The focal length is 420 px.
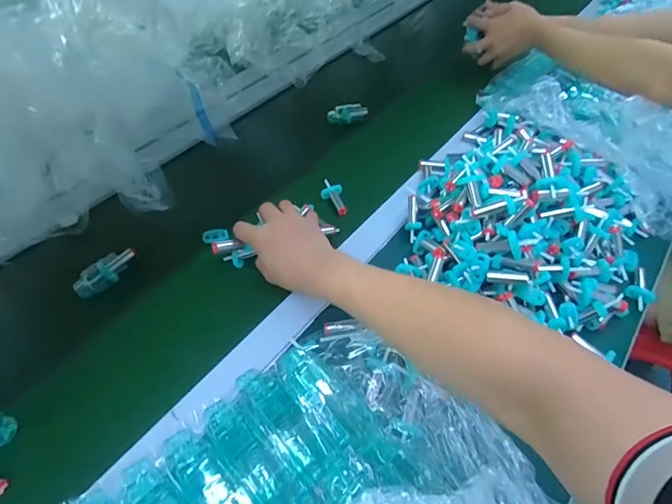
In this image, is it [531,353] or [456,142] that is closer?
[531,353]

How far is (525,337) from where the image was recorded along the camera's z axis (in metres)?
0.278

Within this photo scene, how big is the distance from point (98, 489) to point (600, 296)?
1.793 ft

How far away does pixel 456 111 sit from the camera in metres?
1.047

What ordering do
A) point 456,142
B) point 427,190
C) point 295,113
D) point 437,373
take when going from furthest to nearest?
point 295,113 → point 456,142 → point 427,190 → point 437,373

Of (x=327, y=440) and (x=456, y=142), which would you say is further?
(x=456, y=142)

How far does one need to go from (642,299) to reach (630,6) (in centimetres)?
73.8

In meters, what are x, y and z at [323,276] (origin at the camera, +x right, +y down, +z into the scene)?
(-0.013, 0.025, 0.419)

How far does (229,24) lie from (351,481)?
79.1 centimetres

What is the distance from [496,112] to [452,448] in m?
0.515

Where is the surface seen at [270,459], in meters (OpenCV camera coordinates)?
(-0.058, 0.182, 0.366)

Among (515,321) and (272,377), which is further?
(272,377)

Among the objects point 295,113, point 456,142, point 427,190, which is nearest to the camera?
point 427,190

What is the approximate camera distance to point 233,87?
0.690 m

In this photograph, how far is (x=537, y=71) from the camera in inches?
29.52

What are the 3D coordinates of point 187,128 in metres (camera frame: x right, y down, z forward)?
(-0.222, -0.183, 0.622)

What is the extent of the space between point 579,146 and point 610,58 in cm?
13.7

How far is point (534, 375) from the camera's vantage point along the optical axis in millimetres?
261

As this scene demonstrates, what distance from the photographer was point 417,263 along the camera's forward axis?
516 mm

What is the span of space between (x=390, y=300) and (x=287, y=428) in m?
0.151

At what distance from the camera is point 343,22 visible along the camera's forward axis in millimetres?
746

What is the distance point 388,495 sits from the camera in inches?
12.78

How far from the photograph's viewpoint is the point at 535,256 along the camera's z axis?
473 mm
